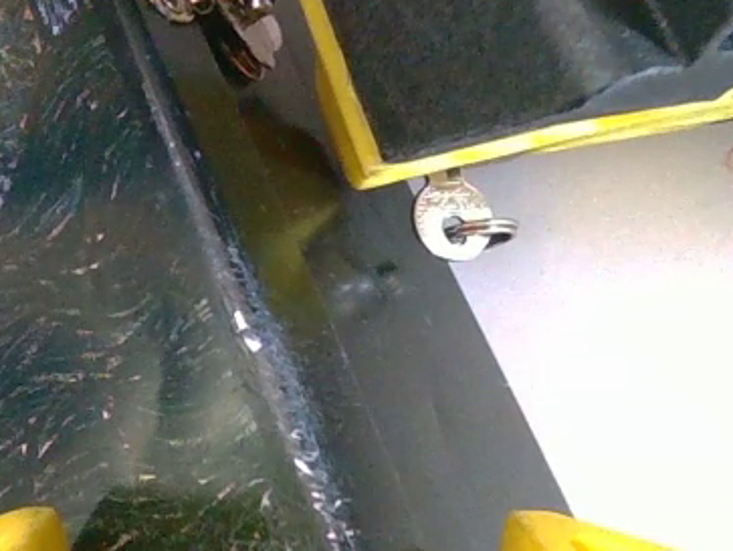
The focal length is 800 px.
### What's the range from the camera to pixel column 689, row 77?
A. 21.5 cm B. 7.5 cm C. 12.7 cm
B

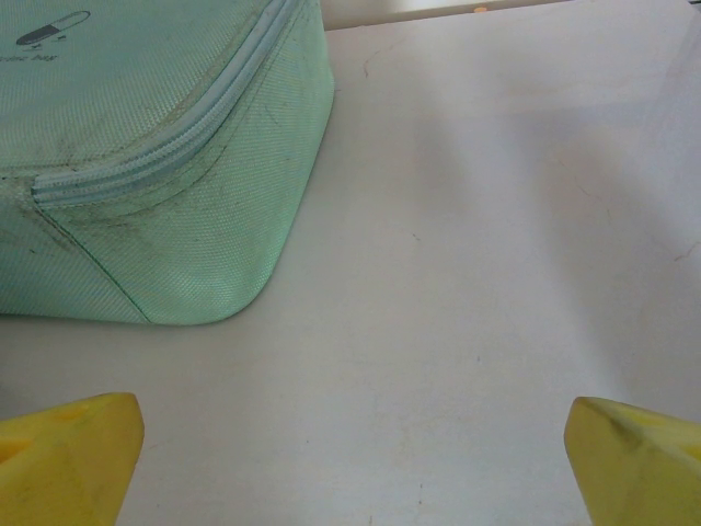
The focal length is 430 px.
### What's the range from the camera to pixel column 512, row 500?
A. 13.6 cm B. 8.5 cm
A

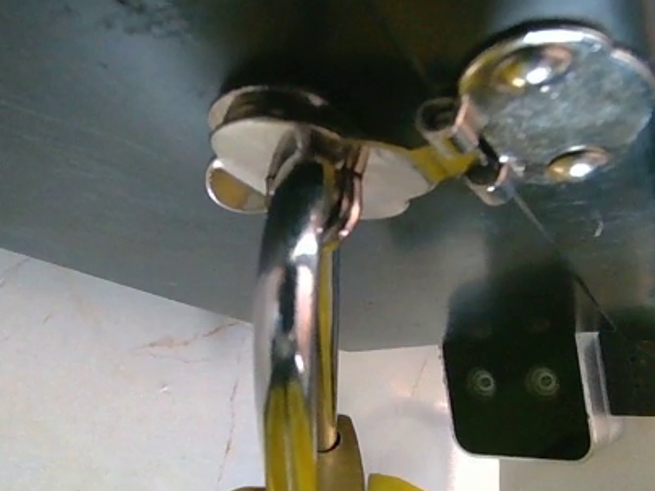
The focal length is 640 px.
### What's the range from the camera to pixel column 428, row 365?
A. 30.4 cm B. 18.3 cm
A

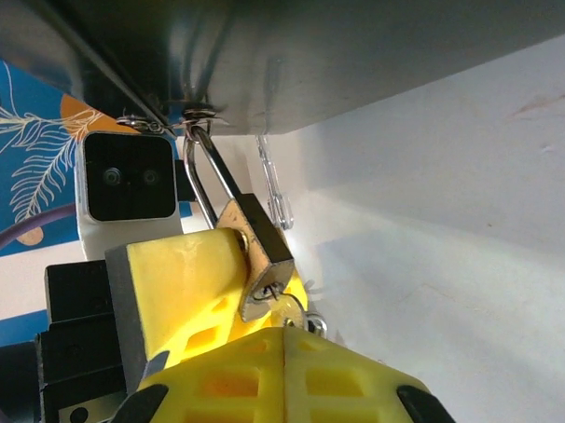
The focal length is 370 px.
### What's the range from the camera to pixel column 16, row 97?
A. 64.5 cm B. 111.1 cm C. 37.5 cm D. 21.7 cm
A

